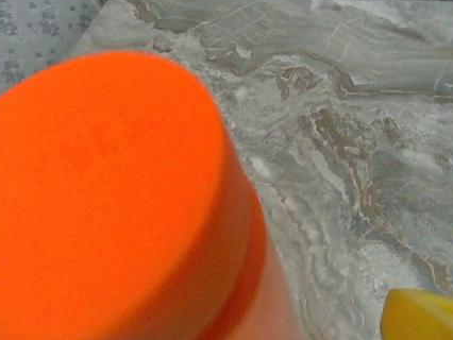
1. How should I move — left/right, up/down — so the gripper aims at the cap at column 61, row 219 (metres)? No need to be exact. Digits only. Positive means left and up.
[0.02, 0.04]
